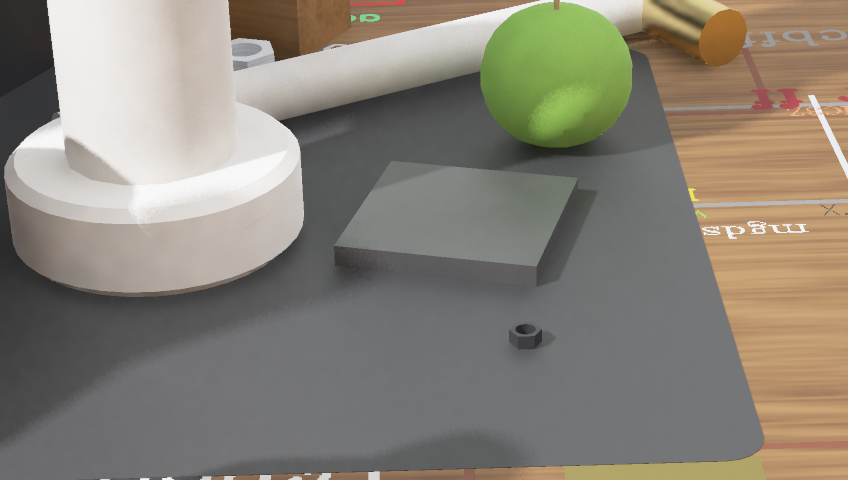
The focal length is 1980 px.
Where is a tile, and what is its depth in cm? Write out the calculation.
Location: (459, 223)
Edge pixels: (357, 211), (561, 232)
Apparent size = √((561 − 357)² + (232 − 211)²) = 205 px
Actual size ≈ 7.7 cm
Distance from the camera = focal length × actual size / apparent size = 1980 × 7.7 / 205 = 74.4 cm
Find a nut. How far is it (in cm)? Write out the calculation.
Location: (525, 335)
Edge pixels: (509, 335), (541, 335)
Apparent size = 541 − 509 = 32 px
Actual size ≈ 1.1 cm
Distance from the camera = focal length × actual size / apparent size = 1980 × 1.1 / 32 = 68.1 cm
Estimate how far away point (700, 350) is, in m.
0.66
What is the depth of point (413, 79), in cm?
85.6
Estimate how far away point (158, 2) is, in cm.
67.7
